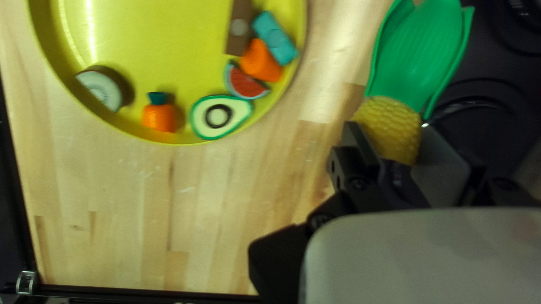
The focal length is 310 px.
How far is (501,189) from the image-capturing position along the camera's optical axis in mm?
109

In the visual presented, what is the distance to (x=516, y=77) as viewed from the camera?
30.3cm

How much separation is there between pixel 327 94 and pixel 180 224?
10.76 inches

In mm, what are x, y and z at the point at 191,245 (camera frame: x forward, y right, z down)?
(461, -120, 141)

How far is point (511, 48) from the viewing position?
287mm

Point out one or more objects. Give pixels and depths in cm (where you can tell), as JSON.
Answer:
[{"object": "toy corn", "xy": [390, 129], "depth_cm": 15.6}, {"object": "green husk", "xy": [417, 52]}]

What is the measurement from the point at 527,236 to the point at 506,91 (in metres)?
0.308

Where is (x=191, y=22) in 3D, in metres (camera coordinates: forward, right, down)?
(0.305, -0.079, -0.130)

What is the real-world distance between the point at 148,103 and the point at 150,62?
4.6cm

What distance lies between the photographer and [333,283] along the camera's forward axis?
0.210 feet

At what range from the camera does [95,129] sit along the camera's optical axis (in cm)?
35.6

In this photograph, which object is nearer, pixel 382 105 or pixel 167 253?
pixel 382 105

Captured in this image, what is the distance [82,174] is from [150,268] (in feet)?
0.613

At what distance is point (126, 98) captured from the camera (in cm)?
33.6

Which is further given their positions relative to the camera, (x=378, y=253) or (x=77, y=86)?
(x=77, y=86)

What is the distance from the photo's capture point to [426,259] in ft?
0.218

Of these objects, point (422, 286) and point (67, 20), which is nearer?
point (422, 286)

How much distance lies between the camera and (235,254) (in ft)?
1.576
